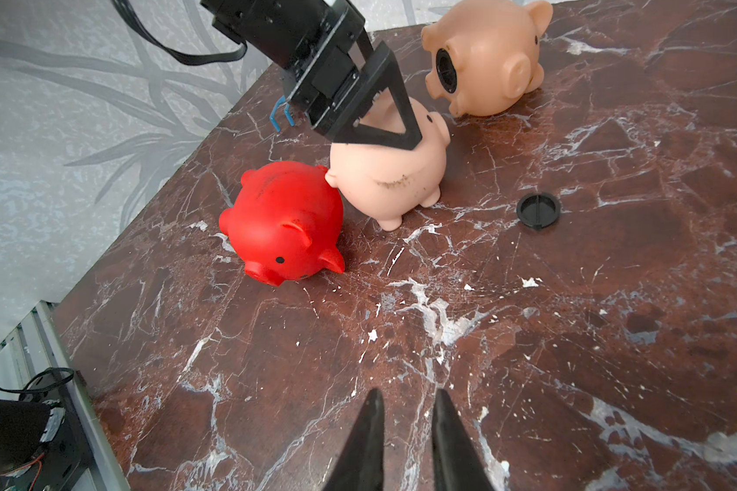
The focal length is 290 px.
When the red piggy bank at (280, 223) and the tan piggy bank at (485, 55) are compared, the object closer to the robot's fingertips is the red piggy bank.
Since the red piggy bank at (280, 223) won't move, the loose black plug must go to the left in the image to meet it.
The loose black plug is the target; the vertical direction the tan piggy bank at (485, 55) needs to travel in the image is down.
